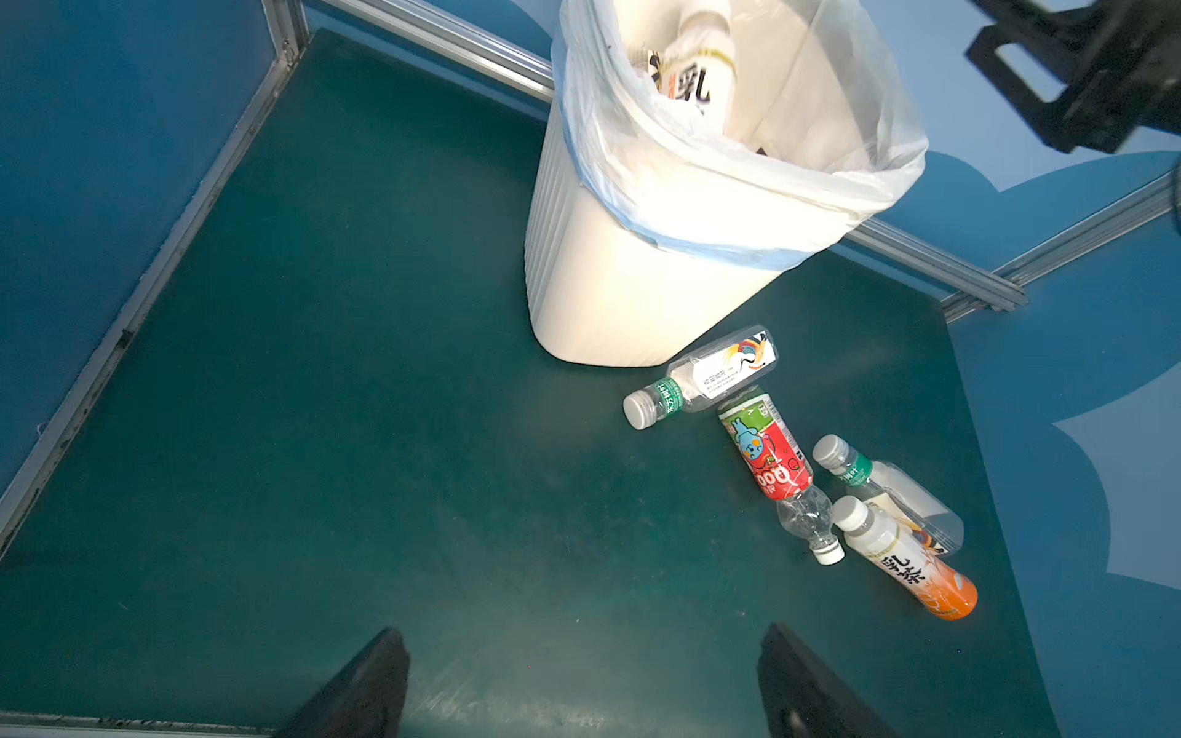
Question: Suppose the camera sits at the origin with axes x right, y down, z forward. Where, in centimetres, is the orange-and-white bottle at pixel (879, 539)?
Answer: 35.1, 16.9, 48.9

